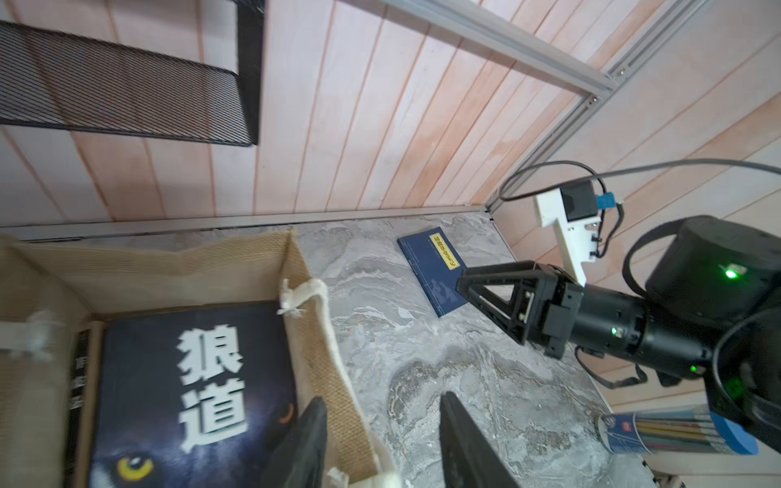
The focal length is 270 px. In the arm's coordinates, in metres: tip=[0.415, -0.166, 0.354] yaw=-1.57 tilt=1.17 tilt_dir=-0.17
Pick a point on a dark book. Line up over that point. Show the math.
Dark book: pixel (189, 401)
Where the gripper would land: (281, 458)
Offset right in the picture: about -0.097 m
Offset up in the picture: about 0.030 m
Picture right, in the arm's axes = (cos(yaw), sin(yaw)) = (cos(-1.57), sin(-1.57)) = (0.001, -1.000)
Picture up, in the arm's axes = (-sin(yaw), cos(yaw)) = (1.000, 0.001)
Move = offset right * picture right + offset up * picture up = -0.097 * (0.001, -1.000) + 0.030 * (1.000, 0.001) = (0.030, 0.097) m
Goal = tip + move = (0.415, -0.166) + (0.030, 0.097) = (0.445, -0.069) m
Length of the move = sqrt(0.030^2 + 0.097^2) = 0.102 m
Lined up before the move (within 0.02 m)? 0.102 >= 0.02, so no
